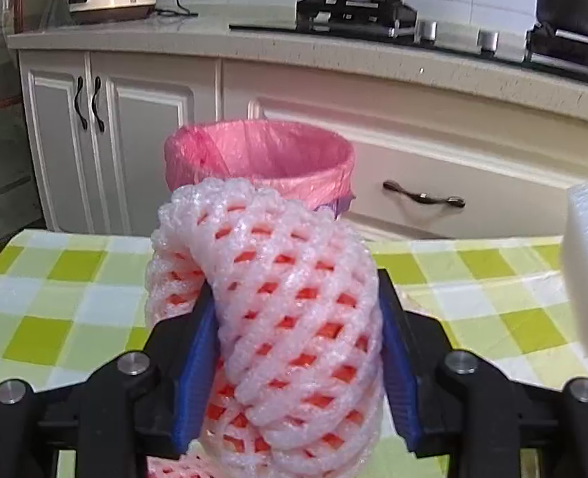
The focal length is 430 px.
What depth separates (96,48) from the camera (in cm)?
76.9

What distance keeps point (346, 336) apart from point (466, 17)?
3.645ft

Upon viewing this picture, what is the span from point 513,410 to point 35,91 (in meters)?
1.264

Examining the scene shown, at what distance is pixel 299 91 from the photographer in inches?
25.08

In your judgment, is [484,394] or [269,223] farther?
[269,223]

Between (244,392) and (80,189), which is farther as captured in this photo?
(80,189)

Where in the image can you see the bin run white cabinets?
(135, 132)

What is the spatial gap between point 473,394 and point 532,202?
0.574 m

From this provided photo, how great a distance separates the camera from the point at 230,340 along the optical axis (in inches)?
3.76

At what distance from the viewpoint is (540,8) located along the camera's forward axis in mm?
612

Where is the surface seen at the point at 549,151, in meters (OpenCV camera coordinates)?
(0.353, -0.110, 0.505)

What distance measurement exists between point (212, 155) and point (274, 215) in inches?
21.42

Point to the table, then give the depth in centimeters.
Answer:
(59, 298), 37.0 centimeters

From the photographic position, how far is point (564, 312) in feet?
1.237

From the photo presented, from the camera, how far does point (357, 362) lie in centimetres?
9.5

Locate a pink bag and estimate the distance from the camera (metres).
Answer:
(258,158), 0.667 metres

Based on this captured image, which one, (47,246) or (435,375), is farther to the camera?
(47,246)

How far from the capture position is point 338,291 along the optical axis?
99 mm

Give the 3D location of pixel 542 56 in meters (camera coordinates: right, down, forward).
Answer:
(0.439, -0.304, 0.605)

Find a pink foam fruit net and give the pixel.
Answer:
[294,331]

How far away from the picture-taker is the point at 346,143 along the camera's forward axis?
0.570m
